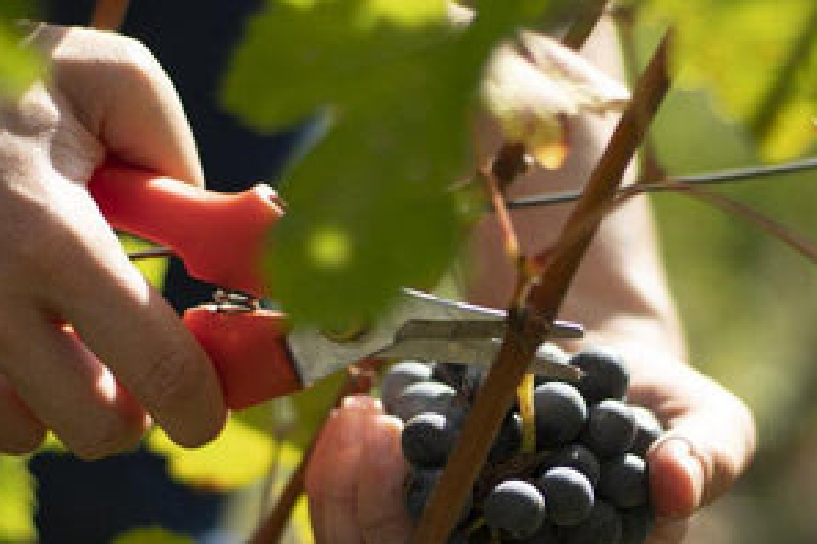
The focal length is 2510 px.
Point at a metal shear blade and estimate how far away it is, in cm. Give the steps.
Position in the image: (422, 339)
Edge pixels: (287, 342), (581, 333)
Size in pixels = √((581 - 287)² + (342 - 333)²) = 294 px
True size ≈ 8.3 cm
Distance from the camera = focal length × true size / size in pixels = 2510 × 8.3 / 294 = 70.9 cm
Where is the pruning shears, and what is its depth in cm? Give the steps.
Position in the image: (268, 333)
Edge pixels: (92, 190), (576, 372)
Size in pixels = √((576 - 92)² + (372 - 190)²) = 517 px
True size ≈ 14.6 cm
Distance from the camera = focal length × true size / size in pixels = 2510 × 14.6 / 517 = 70.9 cm
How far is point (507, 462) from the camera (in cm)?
72.7
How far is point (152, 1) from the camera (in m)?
0.993
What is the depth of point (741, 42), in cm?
53.2
